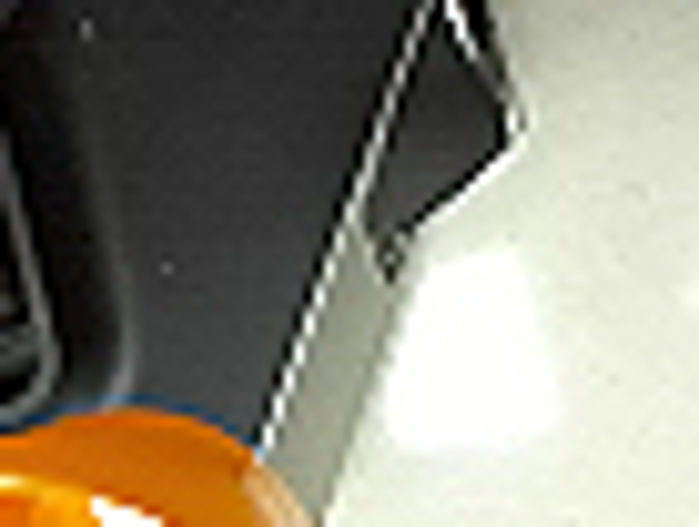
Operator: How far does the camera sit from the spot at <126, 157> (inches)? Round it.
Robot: Roughly 18 inches from the viewpoint.
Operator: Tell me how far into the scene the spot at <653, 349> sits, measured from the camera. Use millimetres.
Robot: Depth: 739 millimetres.
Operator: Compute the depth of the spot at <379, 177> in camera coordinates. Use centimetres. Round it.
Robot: The depth is 46 centimetres.
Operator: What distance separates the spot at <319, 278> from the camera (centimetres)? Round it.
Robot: About 44 centimetres.
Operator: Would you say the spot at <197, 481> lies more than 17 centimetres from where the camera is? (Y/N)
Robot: N
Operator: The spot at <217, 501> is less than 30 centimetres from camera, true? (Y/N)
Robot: Y
